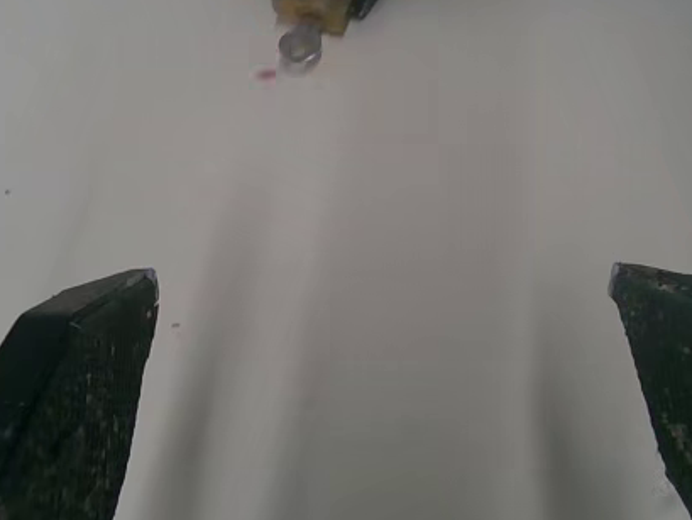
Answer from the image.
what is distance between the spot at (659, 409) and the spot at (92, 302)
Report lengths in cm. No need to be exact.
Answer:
8
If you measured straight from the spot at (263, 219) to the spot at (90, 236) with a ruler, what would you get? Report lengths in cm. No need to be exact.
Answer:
5
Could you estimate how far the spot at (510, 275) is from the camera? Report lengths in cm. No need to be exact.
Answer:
16
